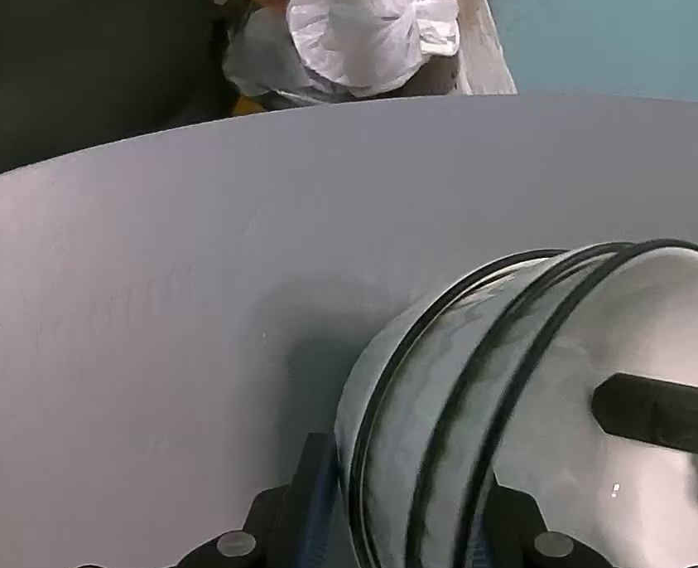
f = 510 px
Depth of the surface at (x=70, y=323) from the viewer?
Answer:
Approx. 5.2 inches
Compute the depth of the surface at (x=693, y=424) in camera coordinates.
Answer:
Approx. 4.1 inches
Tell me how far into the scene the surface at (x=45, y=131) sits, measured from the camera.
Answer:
Approx. 12.9 inches
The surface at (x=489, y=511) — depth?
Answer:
Approx. 3.2 inches
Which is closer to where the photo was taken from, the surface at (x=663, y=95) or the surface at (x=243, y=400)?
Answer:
The surface at (x=243, y=400)
